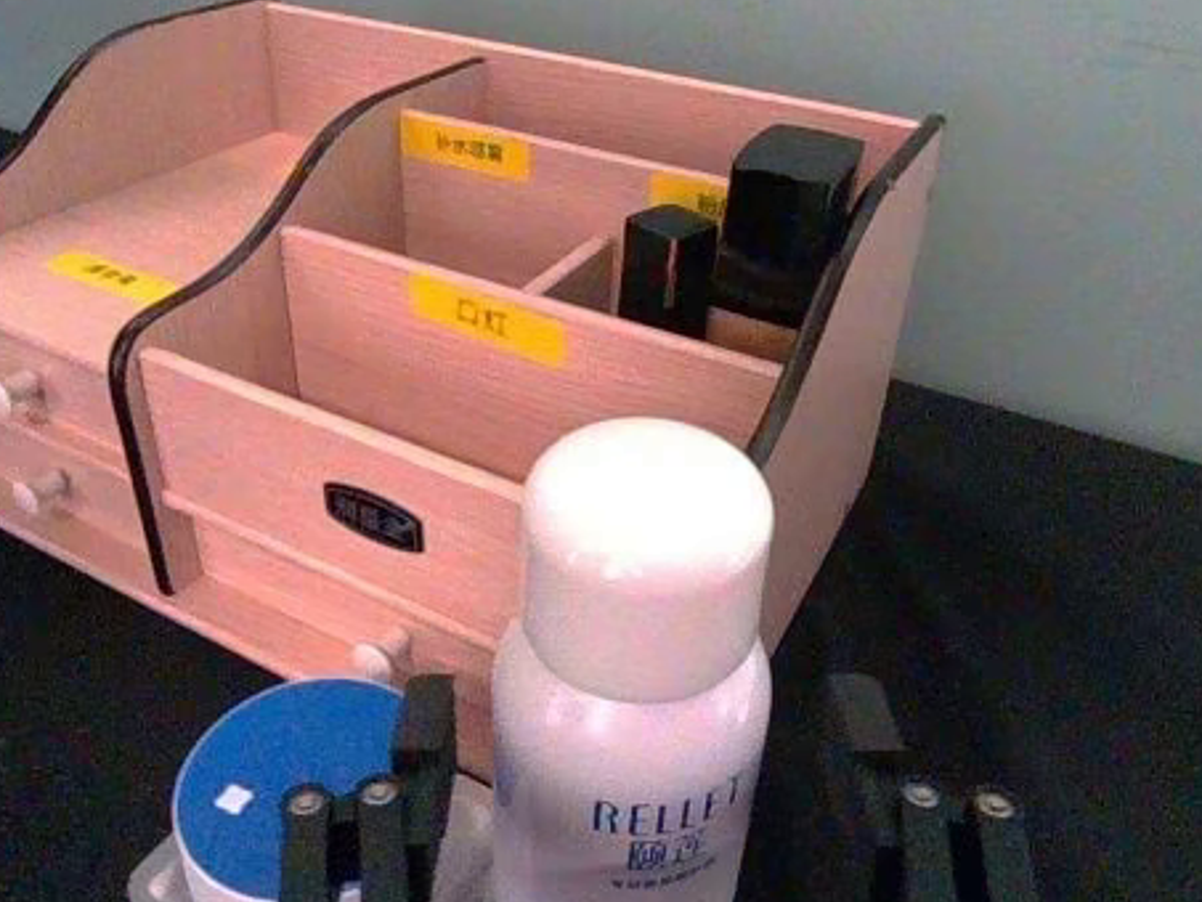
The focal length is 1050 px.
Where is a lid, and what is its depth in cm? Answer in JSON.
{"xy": [643, 508], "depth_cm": 13.9}
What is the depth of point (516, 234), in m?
0.343
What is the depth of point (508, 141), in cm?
32.9
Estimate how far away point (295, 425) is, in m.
0.255
